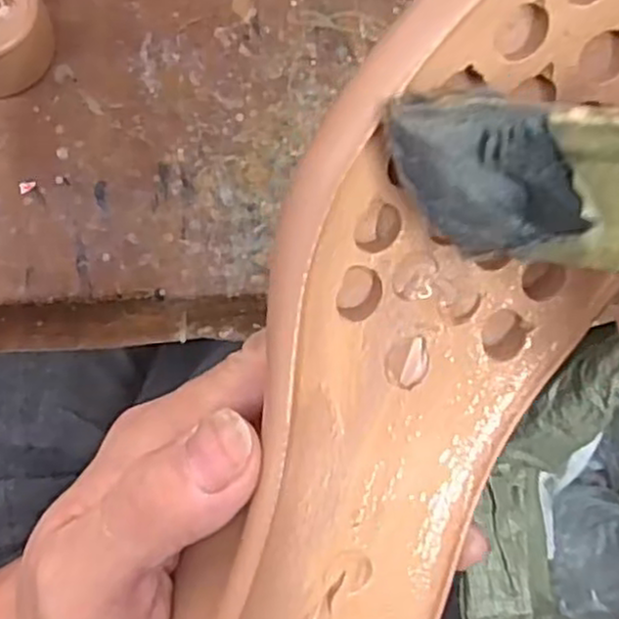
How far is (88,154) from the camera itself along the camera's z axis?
0.387 metres

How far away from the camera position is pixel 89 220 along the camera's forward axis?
384mm

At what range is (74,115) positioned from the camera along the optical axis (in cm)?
38.6

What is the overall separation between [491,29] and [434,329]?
0.070m

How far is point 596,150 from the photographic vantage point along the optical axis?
0.455 ft

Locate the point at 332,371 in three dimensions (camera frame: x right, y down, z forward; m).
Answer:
(0.004, 0.014, 0.171)

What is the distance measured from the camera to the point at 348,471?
17.8 centimetres

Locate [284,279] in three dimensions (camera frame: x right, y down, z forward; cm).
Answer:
(-0.6, -0.7, 16.0)

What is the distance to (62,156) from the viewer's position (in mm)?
383

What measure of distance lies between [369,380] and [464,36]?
0.260 feet

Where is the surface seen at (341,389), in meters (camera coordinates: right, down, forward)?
(0.006, 0.018, 0.173)

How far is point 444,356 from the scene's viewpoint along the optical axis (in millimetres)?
186

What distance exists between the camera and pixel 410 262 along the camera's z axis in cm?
17.4

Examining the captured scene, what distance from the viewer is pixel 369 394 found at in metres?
0.178
